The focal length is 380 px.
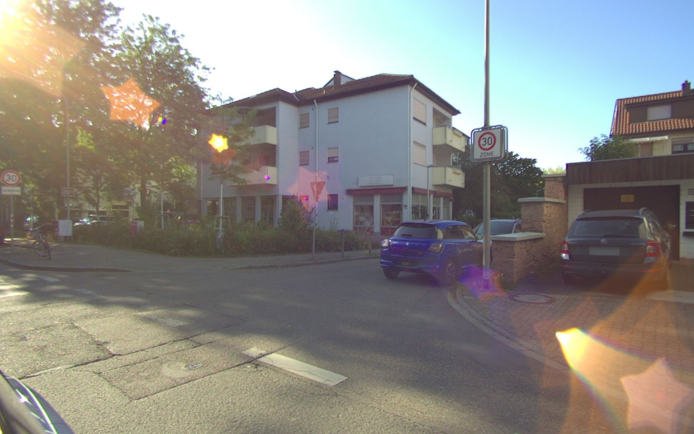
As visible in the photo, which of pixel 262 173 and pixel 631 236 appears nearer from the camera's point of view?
pixel 631 236

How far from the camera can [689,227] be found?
9.89 metres

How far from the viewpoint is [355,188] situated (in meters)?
25.9

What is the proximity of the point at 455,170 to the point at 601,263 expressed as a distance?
22018 mm

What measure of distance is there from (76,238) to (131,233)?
6830mm

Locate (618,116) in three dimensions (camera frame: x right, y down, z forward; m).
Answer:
(21.00, -7.56, 29.77)

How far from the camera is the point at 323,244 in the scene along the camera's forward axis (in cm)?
1617

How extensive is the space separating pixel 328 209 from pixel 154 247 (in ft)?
43.7

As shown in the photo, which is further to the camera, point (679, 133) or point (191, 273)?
point (679, 133)

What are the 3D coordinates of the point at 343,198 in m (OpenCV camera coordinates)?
(-0.21, -1.27, 26.62)

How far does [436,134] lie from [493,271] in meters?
19.2

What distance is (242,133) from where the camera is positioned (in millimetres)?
15852

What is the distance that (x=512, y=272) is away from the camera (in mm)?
7906

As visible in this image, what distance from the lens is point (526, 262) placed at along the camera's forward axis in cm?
837

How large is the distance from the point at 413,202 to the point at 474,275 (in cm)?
1647

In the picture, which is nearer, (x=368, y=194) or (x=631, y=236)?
(x=631, y=236)

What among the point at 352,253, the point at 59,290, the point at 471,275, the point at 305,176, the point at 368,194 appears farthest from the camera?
the point at 305,176

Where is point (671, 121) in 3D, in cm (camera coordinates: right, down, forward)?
(2276, -650, 2701)

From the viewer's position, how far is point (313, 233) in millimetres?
13759

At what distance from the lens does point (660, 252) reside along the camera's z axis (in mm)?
6538

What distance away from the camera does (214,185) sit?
3121cm

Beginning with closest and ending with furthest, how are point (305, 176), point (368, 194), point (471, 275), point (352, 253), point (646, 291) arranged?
point (646, 291) < point (471, 275) < point (352, 253) < point (368, 194) < point (305, 176)

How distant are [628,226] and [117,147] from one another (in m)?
28.0
